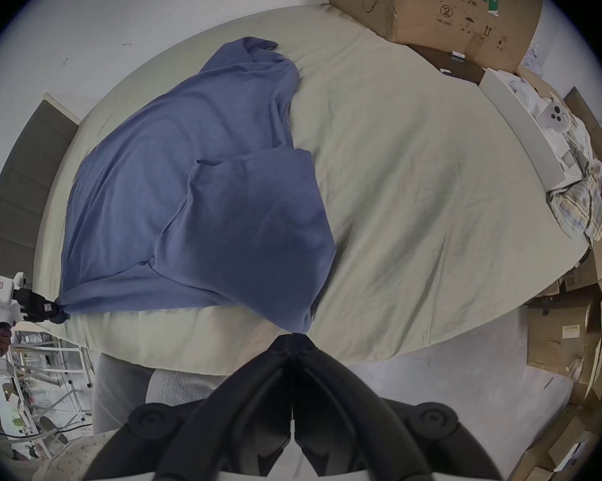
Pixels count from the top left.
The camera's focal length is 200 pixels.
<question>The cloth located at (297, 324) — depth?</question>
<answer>~177 millimetres</answer>
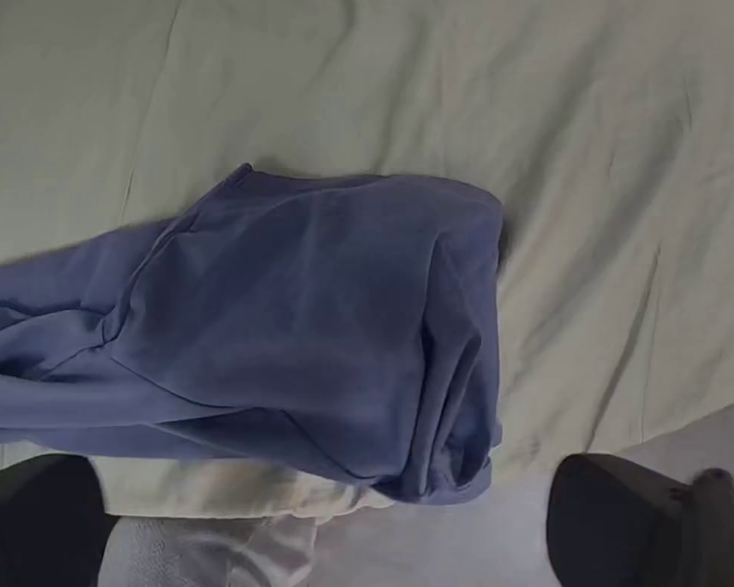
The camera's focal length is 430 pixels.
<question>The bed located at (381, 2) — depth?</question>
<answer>~267 millimetres</answer>
